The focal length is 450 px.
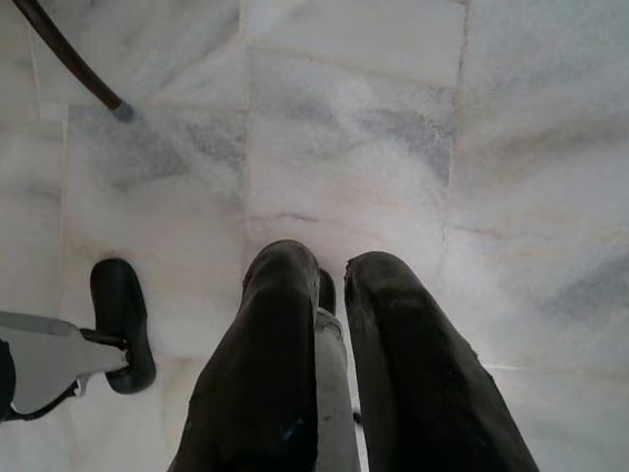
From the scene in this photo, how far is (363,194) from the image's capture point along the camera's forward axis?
2.085 feet

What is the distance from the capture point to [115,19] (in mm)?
636

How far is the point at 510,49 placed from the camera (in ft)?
2.02

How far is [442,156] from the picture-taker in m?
0.63

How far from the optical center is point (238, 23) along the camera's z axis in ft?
2.06

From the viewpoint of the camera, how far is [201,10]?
0.63 meters

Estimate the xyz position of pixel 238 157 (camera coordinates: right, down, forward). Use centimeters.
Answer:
(-10.9, -11.2, 64.1)

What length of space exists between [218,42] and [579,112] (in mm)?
509

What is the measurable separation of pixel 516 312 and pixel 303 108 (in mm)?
416

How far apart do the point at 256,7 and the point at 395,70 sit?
0.698ft

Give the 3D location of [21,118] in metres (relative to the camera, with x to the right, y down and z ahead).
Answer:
(-0.433, -0.174, 0.653)

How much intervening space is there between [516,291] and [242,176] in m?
0.42

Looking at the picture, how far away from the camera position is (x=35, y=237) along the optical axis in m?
0.66

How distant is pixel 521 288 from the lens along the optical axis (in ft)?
2.08

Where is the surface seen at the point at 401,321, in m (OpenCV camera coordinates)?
(0.013, 0.013, 0.068)

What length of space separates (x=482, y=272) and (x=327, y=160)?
0.27 m

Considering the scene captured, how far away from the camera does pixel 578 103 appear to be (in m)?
0.62

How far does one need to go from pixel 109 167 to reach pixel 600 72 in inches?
27.55
